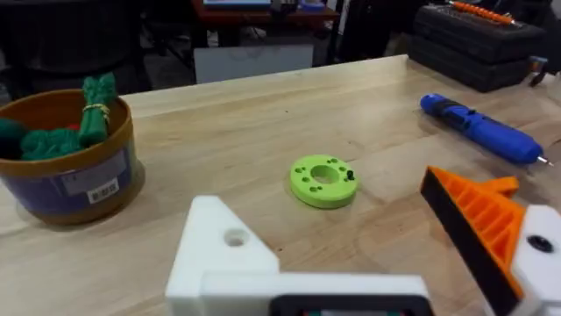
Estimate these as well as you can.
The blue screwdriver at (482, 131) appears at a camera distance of 519 mm.
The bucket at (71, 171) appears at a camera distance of 298 mm.
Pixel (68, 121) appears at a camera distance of 389 mm.
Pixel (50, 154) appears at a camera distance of 301 mm.
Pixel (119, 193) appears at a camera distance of 356 mm.
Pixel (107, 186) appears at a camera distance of 335 mm.
